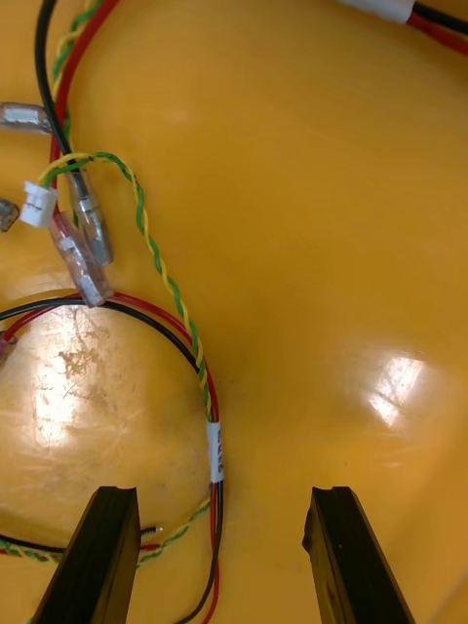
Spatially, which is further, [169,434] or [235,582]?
[235,582]

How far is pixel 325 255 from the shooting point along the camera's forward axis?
0.101m

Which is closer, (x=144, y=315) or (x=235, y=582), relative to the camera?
(x=144, y=315)

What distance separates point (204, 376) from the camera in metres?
0.111

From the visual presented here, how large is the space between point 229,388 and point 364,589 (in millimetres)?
58

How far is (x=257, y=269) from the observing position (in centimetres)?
10.1

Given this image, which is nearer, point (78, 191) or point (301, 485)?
point (78, 191)

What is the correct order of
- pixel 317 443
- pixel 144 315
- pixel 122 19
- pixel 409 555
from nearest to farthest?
pixel 122 19
pixel 144 315
pixel 317 443
pixel 409 555

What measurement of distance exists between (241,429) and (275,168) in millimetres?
78

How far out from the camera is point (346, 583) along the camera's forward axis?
0.243ft

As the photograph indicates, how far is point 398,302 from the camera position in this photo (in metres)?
0.107

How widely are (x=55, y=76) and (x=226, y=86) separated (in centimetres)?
3.6

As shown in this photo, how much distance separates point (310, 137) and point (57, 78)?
5.7 cm

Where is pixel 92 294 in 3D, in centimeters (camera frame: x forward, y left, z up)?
(8.6, 3.0, 0.4)

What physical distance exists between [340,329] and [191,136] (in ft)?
0.211

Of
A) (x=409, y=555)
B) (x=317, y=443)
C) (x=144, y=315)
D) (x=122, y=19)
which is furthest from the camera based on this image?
(x=409, y=555)

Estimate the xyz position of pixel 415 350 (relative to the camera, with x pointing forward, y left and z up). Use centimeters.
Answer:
(11.3, -5.6, -1.1)

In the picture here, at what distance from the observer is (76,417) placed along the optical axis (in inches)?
4.61

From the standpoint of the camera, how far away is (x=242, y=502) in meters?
0.134

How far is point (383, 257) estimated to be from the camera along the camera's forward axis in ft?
0.333

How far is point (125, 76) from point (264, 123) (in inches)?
1.26

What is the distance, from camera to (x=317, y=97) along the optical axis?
0.282 ft

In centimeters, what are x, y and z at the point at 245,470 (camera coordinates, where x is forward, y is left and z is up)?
(12.8, -0.7, -5.3)
